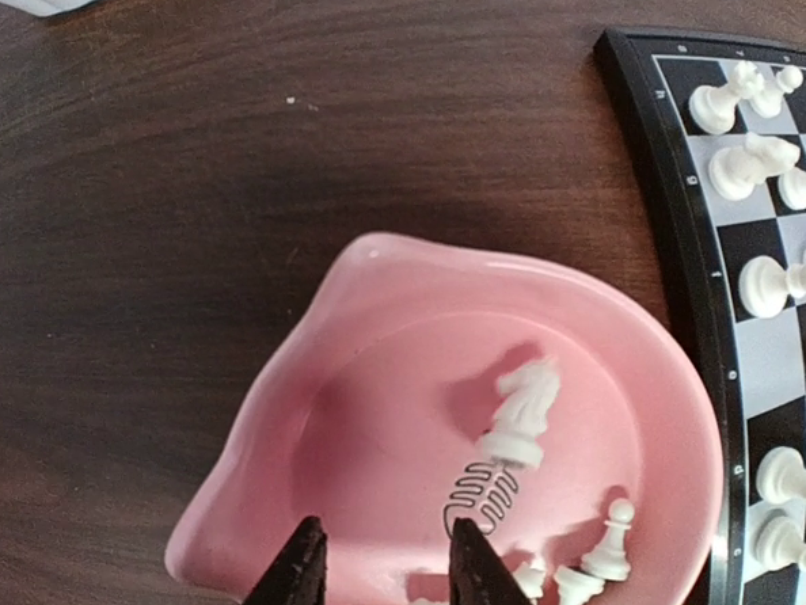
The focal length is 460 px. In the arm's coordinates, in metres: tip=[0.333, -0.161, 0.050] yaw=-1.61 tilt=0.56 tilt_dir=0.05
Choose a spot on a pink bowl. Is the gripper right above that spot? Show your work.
Pink bowl: at (358, 427)
Spot straight below the gripper: (395, 500)
Offset right in the image ≈ -0.010 m
Offset up in the image ≈ 0.021 m
Image right, in the arm's axes = (cos(yaw), sin(yaw)) = (cos(-1.61), sin(-1.61)) = (-0.039, -0.999)
Image up, in the arm's axes = (-sin(yaw), cos(yaw)) = (0.999, -0.039)
Move = offset right · image right + offset up · image up = -0.010 · (-0.039, -0.999) + 0.021 · (0.999, -0.039) = (0.021, 0.009) m
Goal = tip + move = (0.333, -0.161) + (0.021, 0.009) = (0.354, -0.152) m
Distance to move = √(0.021² + 0.009²) = 0.023 m
Lined up (within 0.02 m)? 0.023 ≥ 0.02, so no
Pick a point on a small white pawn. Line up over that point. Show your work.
Small white pawn: at (608, 563)
Spot straight below the gripper: (395, 500)
Offset right in the image ≈ 0.064 m
Offset up in the image ≈ -0.022 m
Image right, in the arm's axes = (cos(yaw), sin(yaw)) = (cos(-1.61), sin(-1.61)) = (-0.039, -0.999)
Image up, in the arm's axes = (-sin(yaw), cos(yaw)) = (0.999, -0.039)
Move = offset right · image right + offset up · image up = 0.064 · (-0.039, -0.999) + (-0.022) · (0.999, -0.039) = (-0.024, -0.063) m
Goal = tip + move = (0.333, -0.161) + (-0.024, -0.063) = (0.309, -0.224) m
Distance to move = √((-0.024)² + (-0.063)²) = 0.067 m
Already lined up (within 0.02 m)? 0.067 ≥ 0.02, so no
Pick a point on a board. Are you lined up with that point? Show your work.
Board: at (746, 357)
Spot straight below the gripper: (395, 500)
Offset right in the image ≈ 0.114 m
Offset up in the image ≈ 0.037 m
Image right, in the arm's axes = (cos(yaw), sin(yaw)) = (cos(-1.61), sin(-1.61)) = (-0.039, -0.999)
Image up, in the arm's axes = (-sin(yaw), cos(yaw)) = (0.999, -0.039)
Move = offset right · image right + offset up · image up = 0.114 · (-0.039, -0.999) + 0.037 · (0.999, -0.039) = (0.033, -0.115) m
Goal = tip + move = (0.333, -0.161) + (0.033, -0.115) = (0.366, -0.276) m
Distance to move = √(0.033² + (-0.115)²) = 0.120 m
Lined up (within 0.02 m)? 0.120 ≥ 0.02, so no
